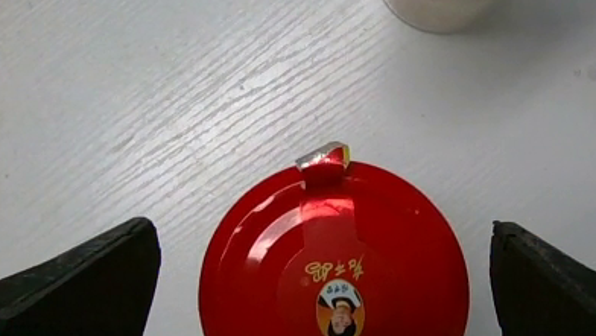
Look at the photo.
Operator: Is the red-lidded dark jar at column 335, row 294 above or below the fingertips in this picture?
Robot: Below.
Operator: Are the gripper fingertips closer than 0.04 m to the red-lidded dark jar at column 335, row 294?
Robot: Yes.
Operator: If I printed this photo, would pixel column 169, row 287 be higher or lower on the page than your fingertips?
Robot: Lower.
